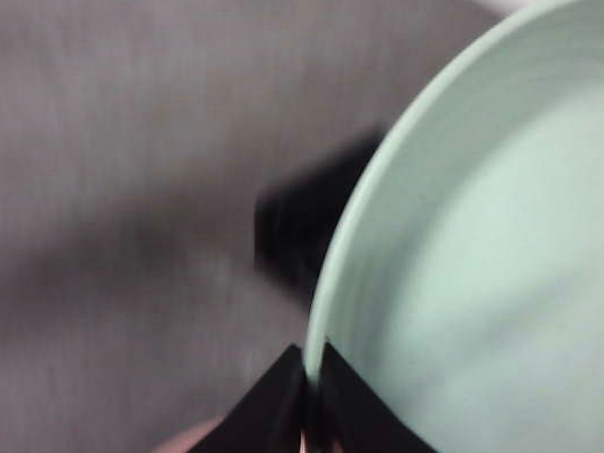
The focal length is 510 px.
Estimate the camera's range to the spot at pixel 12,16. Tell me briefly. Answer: Roughly 55.4 centimeters from the viewpoint.
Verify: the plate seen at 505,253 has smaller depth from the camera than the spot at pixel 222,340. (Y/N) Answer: Y.
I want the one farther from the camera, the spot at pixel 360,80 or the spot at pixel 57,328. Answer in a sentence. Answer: The spot at pixel 360,80 is deeper.
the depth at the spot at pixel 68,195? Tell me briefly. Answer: Approximately 42.8 centimeters.
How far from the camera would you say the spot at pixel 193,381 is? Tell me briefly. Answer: Close to 34.8 centimeters.
